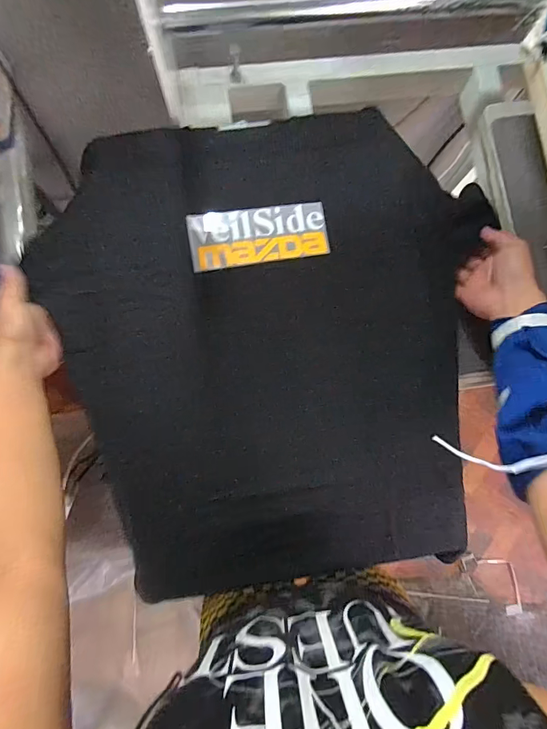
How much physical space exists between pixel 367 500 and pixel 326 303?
25.8cm

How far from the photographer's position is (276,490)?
48.2cm

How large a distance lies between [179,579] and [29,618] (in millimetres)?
203

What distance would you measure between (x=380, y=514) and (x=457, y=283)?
34.0cm

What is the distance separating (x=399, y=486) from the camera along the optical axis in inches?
19.09

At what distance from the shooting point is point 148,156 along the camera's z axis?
518mm

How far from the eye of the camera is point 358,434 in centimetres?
49.8

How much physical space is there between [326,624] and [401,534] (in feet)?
0.565

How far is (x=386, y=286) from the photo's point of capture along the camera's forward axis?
50.0 centimetres

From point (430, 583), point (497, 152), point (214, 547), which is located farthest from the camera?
point (430, 583)

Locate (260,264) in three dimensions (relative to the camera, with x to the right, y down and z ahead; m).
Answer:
(-0.017, -0.128, 0.486)

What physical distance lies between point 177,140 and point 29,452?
16.98 inches

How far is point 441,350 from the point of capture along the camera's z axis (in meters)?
0.522

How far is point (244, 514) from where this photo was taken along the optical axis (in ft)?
1.537

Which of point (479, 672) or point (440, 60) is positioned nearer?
point (479, 672)

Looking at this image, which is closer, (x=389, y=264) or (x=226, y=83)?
(x=389, y=264)

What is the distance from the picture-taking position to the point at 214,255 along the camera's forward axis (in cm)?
48.2

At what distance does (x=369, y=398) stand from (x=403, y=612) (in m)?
0.345

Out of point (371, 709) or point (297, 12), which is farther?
point (297, 12)

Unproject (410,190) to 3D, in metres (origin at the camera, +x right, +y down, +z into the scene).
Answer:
(0.181, -0.230, 0.501)

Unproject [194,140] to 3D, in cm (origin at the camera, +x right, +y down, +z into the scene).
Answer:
(-10.8, -30.8, 52.1)

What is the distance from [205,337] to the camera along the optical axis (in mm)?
483

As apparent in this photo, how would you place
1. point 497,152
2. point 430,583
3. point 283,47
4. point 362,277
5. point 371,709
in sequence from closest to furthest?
1. point 371,709
2. point 362,277
3. point 497,152
4. point 283,47
5. point 430,583
